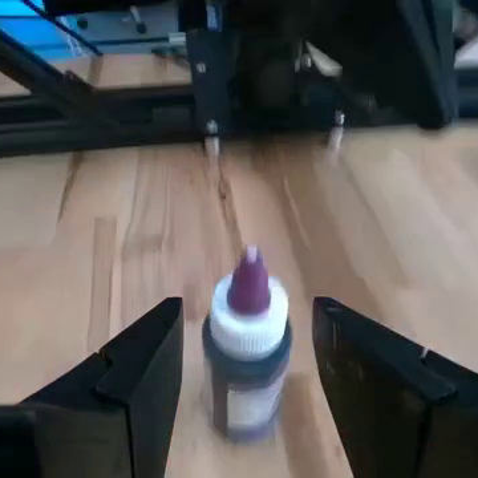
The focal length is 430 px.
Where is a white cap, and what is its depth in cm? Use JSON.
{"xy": [247, 333], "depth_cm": 14.4}
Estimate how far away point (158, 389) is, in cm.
7.7
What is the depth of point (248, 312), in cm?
14.3
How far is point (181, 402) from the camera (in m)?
0.22
